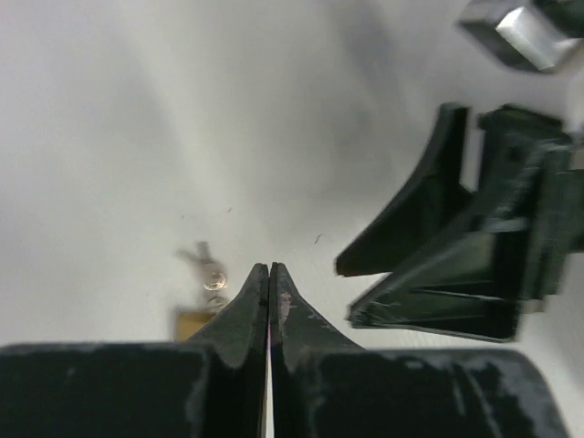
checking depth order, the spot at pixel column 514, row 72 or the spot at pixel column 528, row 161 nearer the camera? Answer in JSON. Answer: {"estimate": "spot at pixel column 528, row 161"}
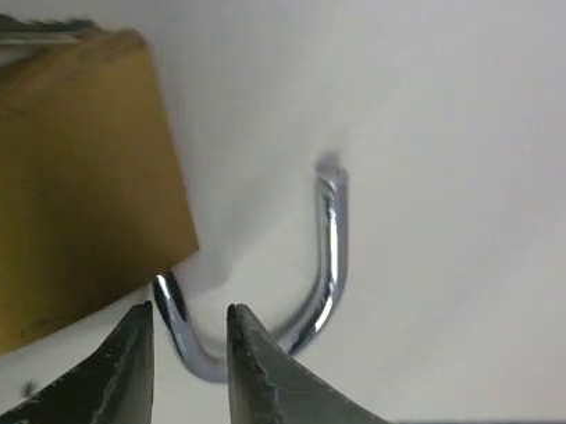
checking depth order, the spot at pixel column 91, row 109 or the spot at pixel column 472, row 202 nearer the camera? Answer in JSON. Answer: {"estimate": "spot at pixel column 91, row 109"}
